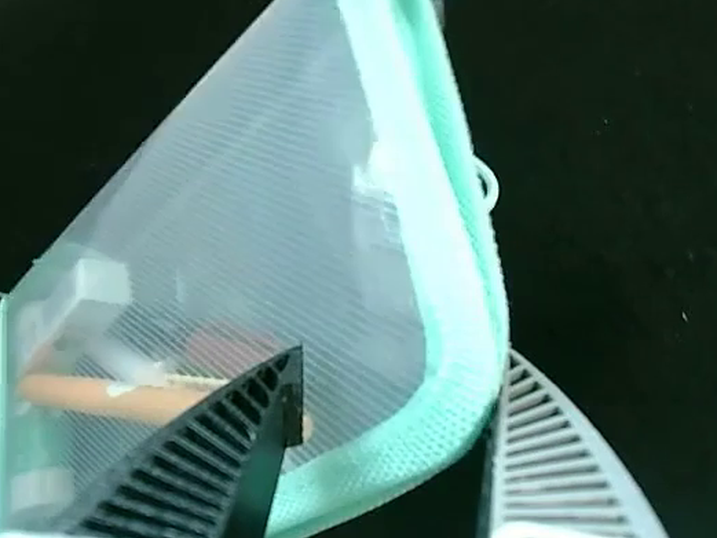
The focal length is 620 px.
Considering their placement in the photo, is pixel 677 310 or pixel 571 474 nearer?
pixel 571 474

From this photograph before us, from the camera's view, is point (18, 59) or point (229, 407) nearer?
point (229, 407)

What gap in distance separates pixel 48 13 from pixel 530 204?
297 millimetres

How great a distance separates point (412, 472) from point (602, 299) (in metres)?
0.162

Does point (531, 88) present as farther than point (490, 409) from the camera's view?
Yes

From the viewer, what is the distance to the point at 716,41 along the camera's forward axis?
0.282 meters

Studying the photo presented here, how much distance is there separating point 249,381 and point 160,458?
0.024 meters

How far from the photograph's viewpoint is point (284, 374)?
11.6 cm

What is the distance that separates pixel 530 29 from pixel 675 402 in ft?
0.604

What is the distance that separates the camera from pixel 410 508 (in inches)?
8.98

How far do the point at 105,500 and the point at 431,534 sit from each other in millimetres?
168

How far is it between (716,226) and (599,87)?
0.266 ft

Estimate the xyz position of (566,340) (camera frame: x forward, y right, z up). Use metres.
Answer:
(0.240, 0.080, -0.028)

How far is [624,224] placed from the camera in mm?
254

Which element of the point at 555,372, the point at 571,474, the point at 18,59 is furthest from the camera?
the point at 18,59

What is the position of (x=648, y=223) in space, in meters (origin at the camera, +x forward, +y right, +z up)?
(0.253, 0.118, 0.018)

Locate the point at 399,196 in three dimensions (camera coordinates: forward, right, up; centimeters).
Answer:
(11.3, 0.8, 1.3)

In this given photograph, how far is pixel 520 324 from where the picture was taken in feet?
0.807

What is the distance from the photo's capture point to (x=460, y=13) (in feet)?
1.032

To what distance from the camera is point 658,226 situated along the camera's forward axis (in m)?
0.251

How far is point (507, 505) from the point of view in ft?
0.257

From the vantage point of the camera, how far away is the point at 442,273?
0.108 metres

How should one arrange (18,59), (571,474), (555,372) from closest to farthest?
(571,474) < (555,372) < (18,59)
